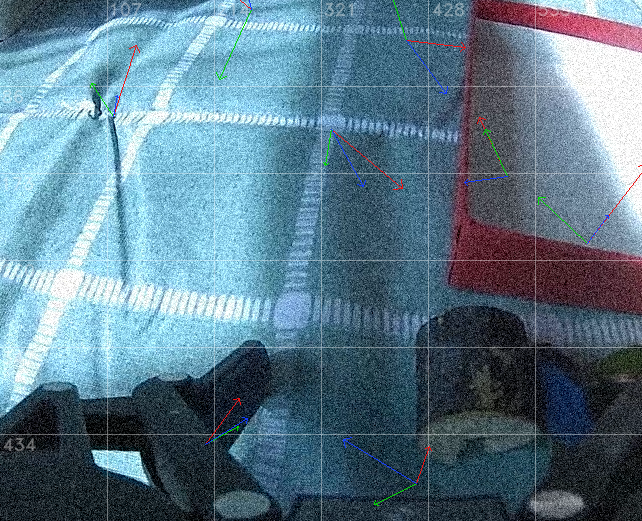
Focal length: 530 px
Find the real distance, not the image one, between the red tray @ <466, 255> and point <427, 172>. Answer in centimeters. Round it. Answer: 7 cm
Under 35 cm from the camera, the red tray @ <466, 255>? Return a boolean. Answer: true
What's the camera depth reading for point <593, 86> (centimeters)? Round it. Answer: 26 cm
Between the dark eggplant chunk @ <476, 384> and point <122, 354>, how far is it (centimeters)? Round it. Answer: 11 cm
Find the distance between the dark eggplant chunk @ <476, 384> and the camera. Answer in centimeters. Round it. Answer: 13 cm
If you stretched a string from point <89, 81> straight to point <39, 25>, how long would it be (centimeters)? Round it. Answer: 13 cm
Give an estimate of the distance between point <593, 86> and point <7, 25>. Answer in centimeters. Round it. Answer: 41 cm
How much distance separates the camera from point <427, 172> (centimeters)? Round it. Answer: 22 cm
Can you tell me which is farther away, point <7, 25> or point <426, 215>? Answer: point <7, 25>
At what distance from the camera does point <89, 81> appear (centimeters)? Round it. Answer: 28 cm
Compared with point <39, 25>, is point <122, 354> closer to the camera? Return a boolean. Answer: true
